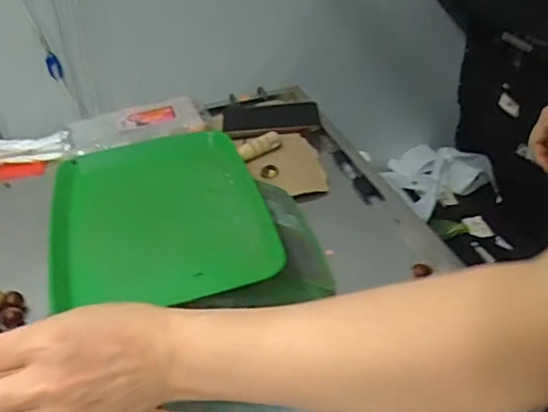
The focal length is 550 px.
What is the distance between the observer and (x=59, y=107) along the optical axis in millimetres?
928

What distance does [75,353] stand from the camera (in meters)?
0.300

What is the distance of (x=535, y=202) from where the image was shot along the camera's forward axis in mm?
1087

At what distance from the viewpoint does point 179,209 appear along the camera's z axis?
0.621 metres

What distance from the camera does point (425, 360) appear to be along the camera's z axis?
256 mm

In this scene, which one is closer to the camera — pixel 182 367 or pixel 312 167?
pixel 182 367

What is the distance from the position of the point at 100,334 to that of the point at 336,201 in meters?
0.512

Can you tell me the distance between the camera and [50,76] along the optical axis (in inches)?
35.28

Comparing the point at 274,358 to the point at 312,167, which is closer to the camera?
the point at 274,358

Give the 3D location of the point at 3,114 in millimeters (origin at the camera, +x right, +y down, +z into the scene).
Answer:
(-445, -151, 908)

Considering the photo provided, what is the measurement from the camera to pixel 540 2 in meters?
0.984

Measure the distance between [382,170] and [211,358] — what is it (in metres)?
1.056

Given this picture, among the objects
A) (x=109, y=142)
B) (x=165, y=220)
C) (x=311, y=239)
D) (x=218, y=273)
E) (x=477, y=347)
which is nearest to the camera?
(x=477, y=347)

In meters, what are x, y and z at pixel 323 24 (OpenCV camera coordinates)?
(0.095, -0.349, 1.062)

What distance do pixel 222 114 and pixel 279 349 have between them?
69.8cm

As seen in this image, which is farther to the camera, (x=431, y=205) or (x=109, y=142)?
(x=431, y=205)

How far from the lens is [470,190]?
47.67 inches

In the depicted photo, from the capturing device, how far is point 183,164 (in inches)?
26.85

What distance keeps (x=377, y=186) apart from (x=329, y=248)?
130 millimetres

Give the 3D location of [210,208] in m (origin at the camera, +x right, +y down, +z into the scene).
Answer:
(-0.071, 0.003, 0.613)

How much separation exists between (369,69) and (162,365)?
3.459 feet

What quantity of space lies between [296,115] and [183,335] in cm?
69.3

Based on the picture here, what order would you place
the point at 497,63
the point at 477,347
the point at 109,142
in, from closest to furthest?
the point at 477,347 < the point at 109,142 < the point at 497,63
